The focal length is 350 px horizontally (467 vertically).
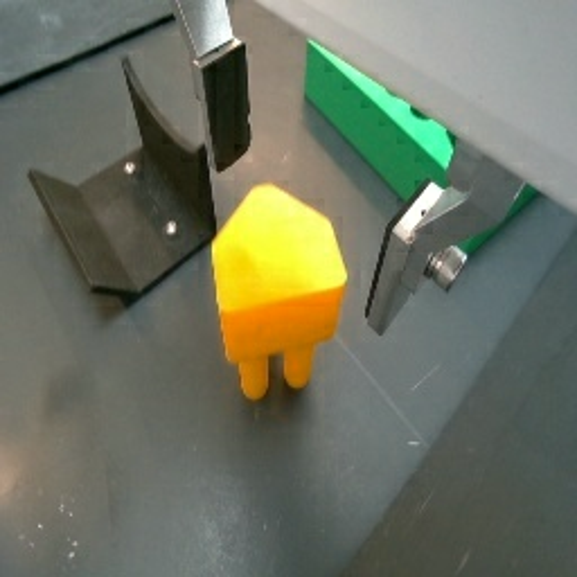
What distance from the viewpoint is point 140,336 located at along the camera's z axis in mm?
266

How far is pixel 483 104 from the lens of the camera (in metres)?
0.07

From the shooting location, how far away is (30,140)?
363 millimetres

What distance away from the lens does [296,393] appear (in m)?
0.25

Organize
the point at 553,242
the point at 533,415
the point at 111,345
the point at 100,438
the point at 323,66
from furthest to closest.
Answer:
the point at 323,66, the point at 553,242, the point at 111,345, the point at 100,438, the point at 533,415

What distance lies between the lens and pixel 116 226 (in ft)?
1.00

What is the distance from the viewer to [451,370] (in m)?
0.26

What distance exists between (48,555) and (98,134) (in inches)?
11.76

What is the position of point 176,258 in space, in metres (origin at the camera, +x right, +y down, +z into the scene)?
(-0.087, -0.019, 0.292)

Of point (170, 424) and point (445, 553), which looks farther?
point (170, 424)

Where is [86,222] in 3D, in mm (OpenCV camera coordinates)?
(-164, -42, 294)

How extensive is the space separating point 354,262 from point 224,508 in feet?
0.58

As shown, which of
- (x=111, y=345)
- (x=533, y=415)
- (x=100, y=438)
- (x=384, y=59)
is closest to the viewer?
(x=384, y=59)

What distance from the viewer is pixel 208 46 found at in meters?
0.14

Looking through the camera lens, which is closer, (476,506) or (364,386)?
(476,506)

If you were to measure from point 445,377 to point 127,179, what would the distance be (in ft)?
1.00

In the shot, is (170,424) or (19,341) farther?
(19,341)

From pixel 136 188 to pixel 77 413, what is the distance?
16.0 centimetres

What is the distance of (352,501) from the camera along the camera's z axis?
219 mm

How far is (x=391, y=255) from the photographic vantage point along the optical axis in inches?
4.54

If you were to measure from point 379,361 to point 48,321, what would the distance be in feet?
0.83

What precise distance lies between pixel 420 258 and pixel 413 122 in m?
0.24

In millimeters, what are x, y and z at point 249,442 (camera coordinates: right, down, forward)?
(-22, 77, 234)
